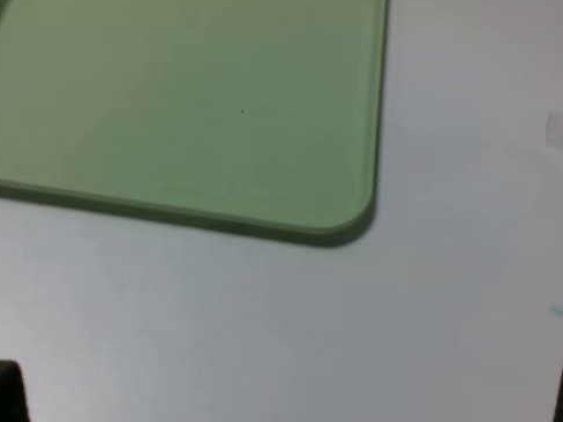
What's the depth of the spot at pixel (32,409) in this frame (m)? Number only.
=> 0.337
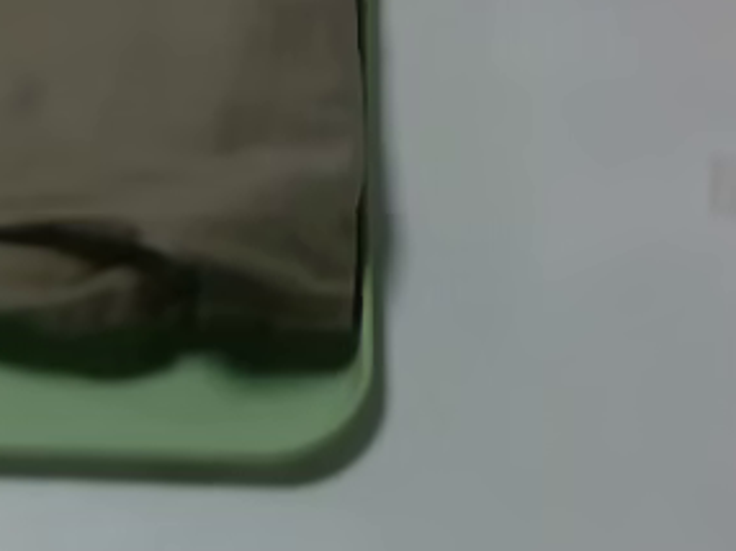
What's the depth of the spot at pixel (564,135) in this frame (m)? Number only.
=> 0.541
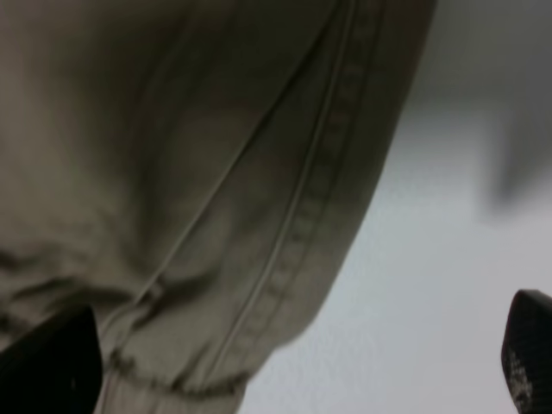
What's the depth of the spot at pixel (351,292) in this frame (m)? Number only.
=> 0.164
